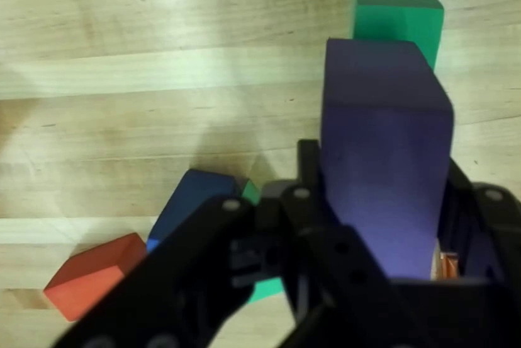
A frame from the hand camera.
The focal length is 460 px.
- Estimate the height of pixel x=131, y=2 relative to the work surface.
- 0.0 cm
